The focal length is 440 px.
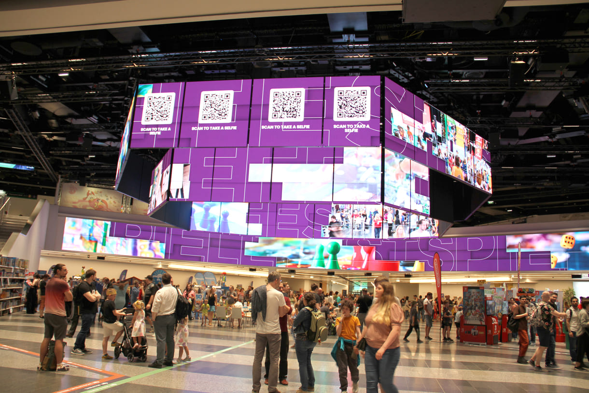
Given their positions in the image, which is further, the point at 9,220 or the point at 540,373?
the point at 9,220

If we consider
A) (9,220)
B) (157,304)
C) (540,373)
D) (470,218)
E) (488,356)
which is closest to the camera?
(157,304)

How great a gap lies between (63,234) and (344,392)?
71.5 ft

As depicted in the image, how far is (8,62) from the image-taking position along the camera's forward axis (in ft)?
43.0

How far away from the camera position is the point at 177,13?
186 inches

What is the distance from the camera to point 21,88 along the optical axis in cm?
1571

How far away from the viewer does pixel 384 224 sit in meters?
21.5

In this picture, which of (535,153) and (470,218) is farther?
(470,218)

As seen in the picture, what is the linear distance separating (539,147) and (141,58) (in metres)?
14.3

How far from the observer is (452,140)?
13.8 meters

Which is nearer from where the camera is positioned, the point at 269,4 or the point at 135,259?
the point at 269,4

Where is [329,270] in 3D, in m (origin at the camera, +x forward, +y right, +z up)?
(24.14, 1.93, -4.01)

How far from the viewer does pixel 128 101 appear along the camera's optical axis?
15555 mm

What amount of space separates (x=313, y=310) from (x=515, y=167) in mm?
16519

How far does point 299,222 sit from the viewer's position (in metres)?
22.5

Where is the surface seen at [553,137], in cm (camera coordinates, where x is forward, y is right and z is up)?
(1627, 948, 217)

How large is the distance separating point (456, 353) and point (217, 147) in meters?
8.59

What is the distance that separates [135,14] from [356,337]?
494cm

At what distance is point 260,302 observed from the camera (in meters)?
6.14

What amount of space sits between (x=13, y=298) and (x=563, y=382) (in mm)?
17185

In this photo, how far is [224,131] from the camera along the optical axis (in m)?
12.6

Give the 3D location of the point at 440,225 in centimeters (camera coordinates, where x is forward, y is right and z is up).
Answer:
(1962, 645, -130)

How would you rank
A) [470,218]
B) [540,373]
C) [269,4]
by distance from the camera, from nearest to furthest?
[269,4]
[540,373]
[470,218]
